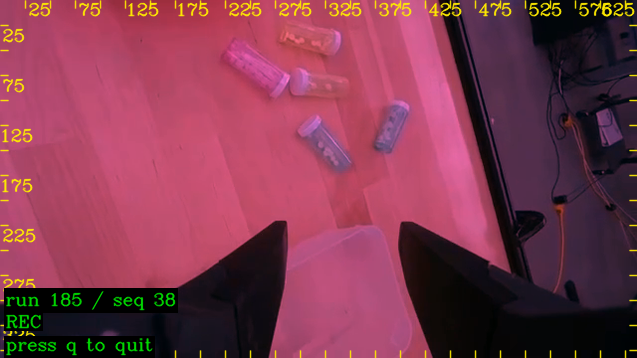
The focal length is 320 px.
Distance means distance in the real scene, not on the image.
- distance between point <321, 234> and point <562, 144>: 109 inches
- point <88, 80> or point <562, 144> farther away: point <562, 144>
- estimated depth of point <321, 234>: 13 inches
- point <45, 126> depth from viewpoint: 9 inches
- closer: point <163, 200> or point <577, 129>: point <163, 200>
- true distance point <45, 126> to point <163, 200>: 4 inches
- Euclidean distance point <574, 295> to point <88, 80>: 118 inches
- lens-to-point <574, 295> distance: 89 inches
